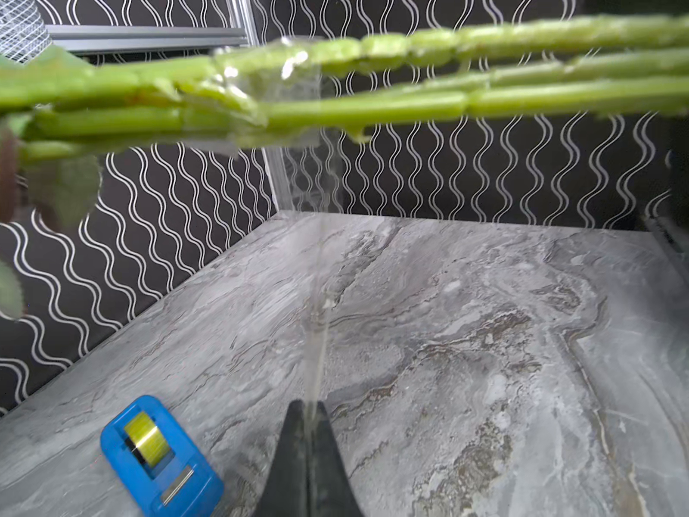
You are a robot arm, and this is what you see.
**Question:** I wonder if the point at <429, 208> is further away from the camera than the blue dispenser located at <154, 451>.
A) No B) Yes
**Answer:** B) Yes

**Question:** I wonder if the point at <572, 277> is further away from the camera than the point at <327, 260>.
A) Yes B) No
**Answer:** B) No

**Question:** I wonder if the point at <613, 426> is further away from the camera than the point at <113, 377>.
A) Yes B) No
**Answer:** B) No

